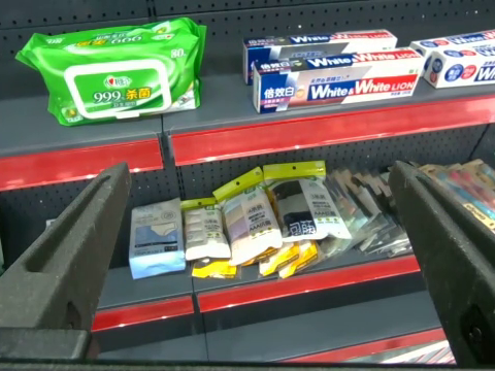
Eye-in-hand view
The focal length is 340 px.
how long is the green wipes pack actually, not in the image
Measure in centimetres.
18 cm.
will need to grip the green wipes pack, how wide is it
Measure in centimetres.
11 cm.
Range to the toothpaste boxes, in centimetres?
43 cm.
